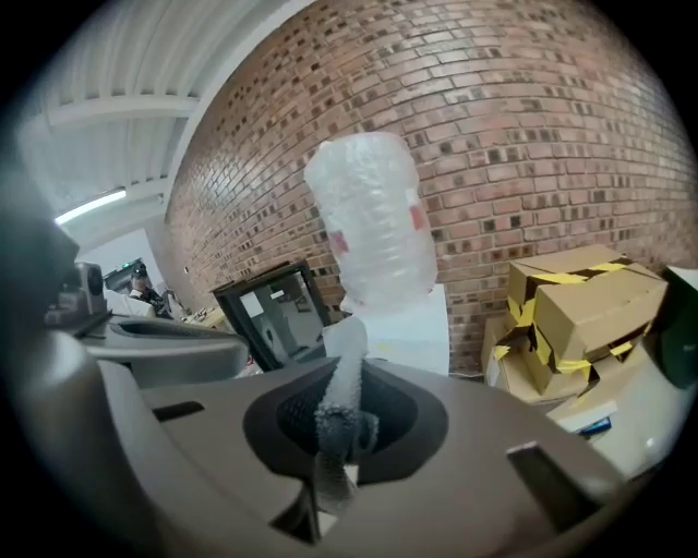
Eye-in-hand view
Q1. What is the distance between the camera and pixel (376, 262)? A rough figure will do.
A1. 36 centimeters

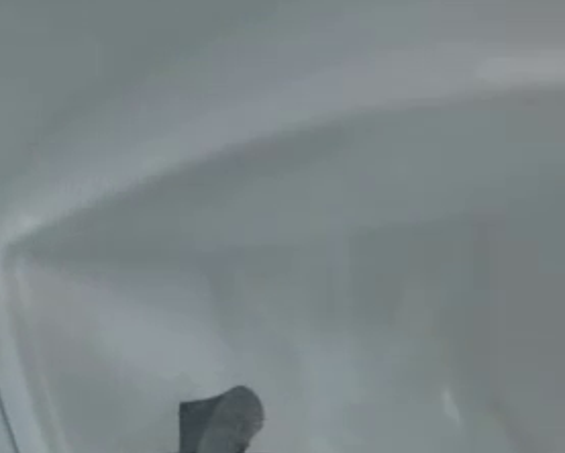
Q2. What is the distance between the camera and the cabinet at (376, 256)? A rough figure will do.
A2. 21 centimeters

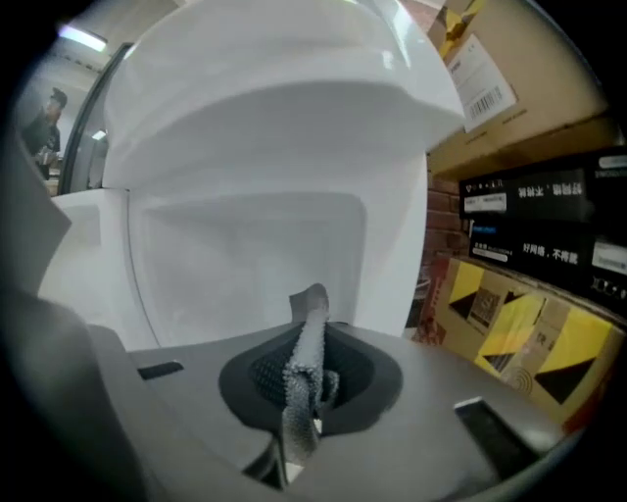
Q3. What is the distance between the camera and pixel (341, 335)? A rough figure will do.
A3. 8 centimeters

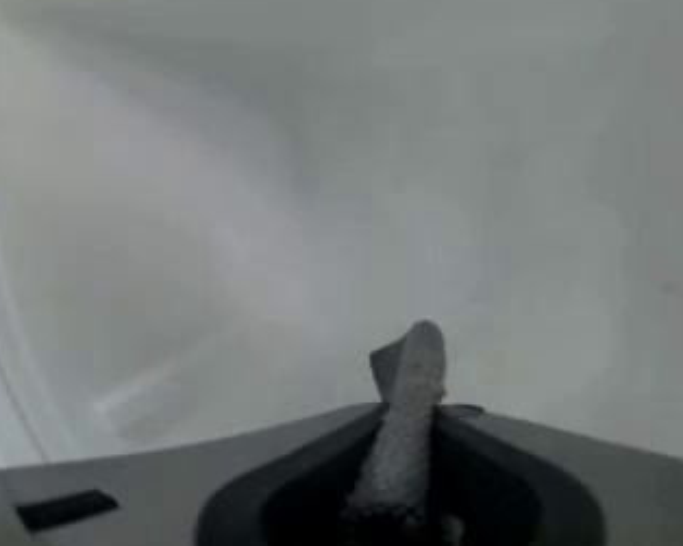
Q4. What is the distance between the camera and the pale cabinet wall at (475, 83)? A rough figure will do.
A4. 13 centimeters

